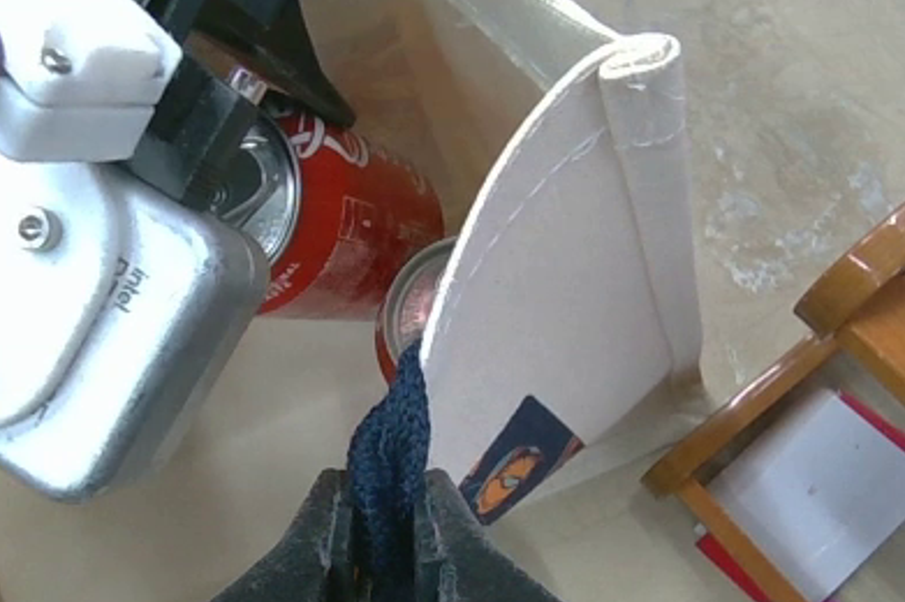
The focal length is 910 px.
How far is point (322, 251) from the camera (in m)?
0.256
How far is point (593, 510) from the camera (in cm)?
37.3
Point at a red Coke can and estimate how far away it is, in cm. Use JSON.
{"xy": [343, 214], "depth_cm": 25.8}
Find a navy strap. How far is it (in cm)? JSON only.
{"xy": [385, 459], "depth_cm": 13.5}
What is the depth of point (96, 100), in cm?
10.2
